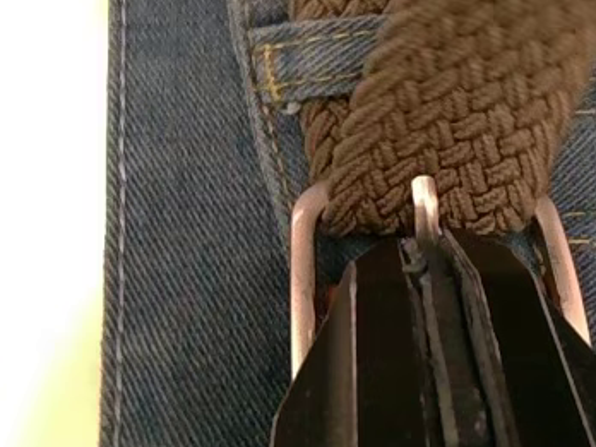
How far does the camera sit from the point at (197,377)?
Somewhere near 104 millimeters.

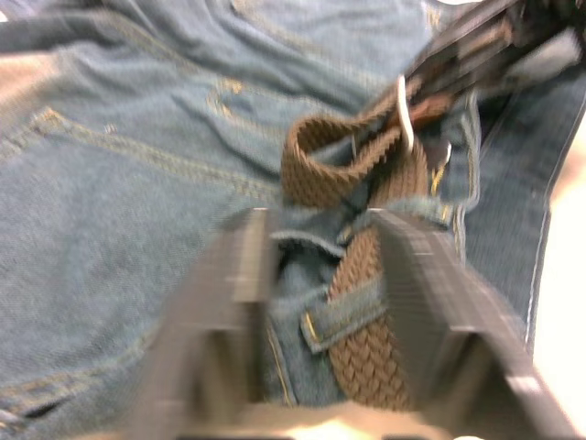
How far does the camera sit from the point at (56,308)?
Somewhere near 146 millimeters.

